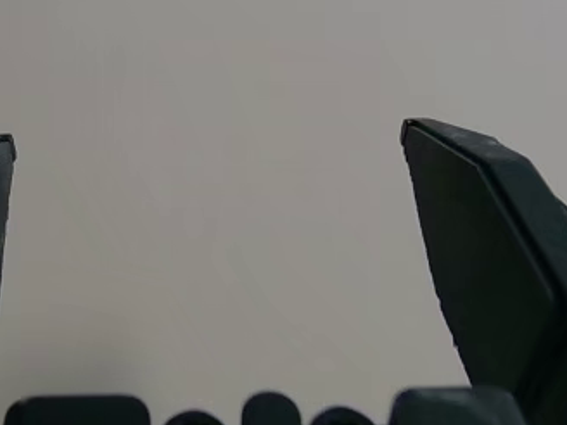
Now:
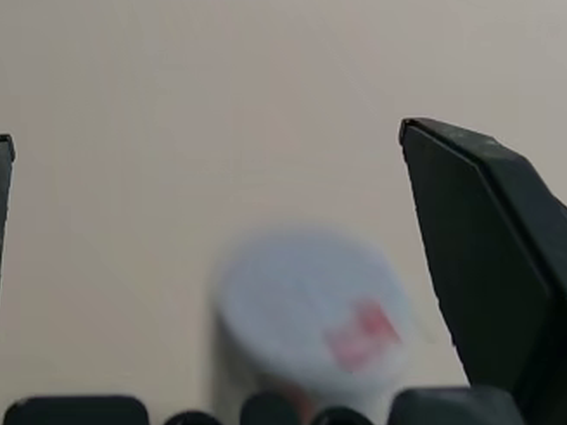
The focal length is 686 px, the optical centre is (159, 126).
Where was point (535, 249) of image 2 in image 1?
on the gripper
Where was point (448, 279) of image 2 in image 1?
on the gripper
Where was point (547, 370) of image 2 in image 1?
on the gripper
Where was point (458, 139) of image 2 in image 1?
on the gripper
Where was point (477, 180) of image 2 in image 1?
on the gripper
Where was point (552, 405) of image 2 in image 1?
on the gripper
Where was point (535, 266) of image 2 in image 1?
on the gripper
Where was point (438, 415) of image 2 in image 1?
on the gripper
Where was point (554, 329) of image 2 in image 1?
on the gripper
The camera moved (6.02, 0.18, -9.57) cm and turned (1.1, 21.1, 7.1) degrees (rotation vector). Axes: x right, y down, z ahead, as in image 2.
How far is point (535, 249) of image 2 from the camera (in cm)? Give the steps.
In image 1: it moves with the camera, so can't triangulate
Depth ≈ 8.1 cm
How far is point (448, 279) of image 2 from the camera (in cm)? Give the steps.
In image 1: it moves with the camera, so can't triangulate
Depth ≈ 10.2 cm
